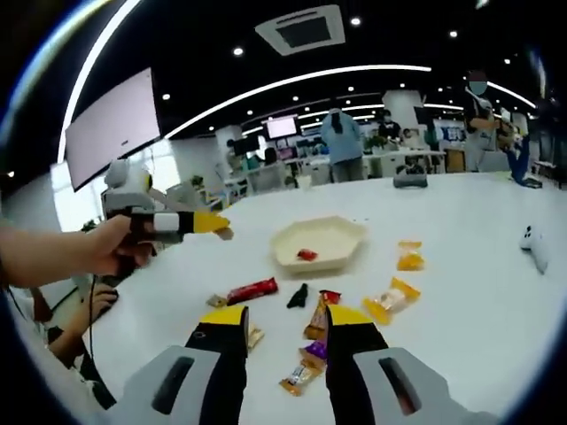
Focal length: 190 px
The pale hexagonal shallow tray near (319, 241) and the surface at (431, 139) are 383.8 cm apart.
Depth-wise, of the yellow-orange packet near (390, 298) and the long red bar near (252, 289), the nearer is the yellow-orange packet.
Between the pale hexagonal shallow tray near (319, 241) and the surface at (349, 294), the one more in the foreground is the surface at (349, 294).
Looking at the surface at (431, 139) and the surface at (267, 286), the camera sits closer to the surface at (267, 286).
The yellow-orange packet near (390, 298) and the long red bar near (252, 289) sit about 21.7 cm from each other.
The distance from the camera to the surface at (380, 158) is 239.0 cm.
